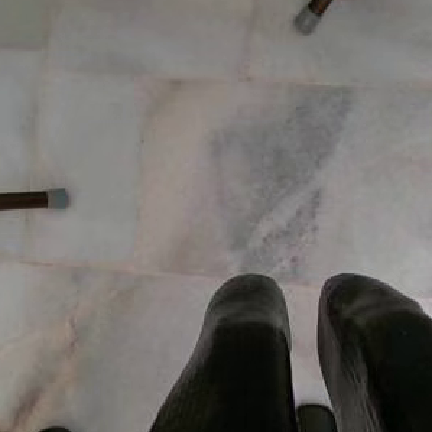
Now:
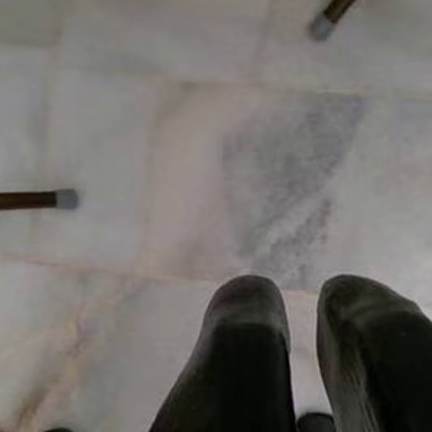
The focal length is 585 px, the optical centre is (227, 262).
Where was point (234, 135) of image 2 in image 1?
[223, 130]
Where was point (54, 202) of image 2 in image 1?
[46, 202]
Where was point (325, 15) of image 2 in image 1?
[310, 8]
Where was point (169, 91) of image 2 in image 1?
[158, 89]
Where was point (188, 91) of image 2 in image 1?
[176, 88]
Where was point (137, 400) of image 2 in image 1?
[133, 397]
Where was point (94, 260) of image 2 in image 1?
[87, 259]
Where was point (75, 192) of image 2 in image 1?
[67, 192]
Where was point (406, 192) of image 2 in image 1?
[396, 182]
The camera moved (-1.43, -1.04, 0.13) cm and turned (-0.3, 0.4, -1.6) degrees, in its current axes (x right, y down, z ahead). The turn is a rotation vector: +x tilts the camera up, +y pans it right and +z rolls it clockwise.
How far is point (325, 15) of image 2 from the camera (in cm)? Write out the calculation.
Match in image 1: (310, 8)
Lens distortion: small
With the camera's turn undone = (310, 8) rotated by (0.3, -0.4, 1.6) degrees = (313, 7)
Disparity in x = 313 - 325 = -12 px
Pixels from centre = 313 - 227 = 86 px
Depth = (focal length * move right - pixels from centre * move ahead) / disparity = (585 * (-1.43) - 86 * 0.13) / (-12) = (-836.55 - 11.18) / (-12) = -847.73 / (-12) = 70.6 cm
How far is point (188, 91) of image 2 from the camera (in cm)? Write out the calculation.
Match in image 1: (176, 88)
Lens distortion: small
With the camera's turn undone = (176, 88) rotated by (0.3, -0.4, 1.6) degrees = (177, 83)
Disparity in x = 177 - 188 = -11 px
Pixels from centre = 177 - 227 = -50 px
Depth = (focal length * move right - pixels from centre * move ahead) / disparity = (585 * (-1.43) - (-50) * 0.13) / (-11) = (-836.55 - (-6.5)) / (-11) = -830.05 / (-11) = 75.5 cm
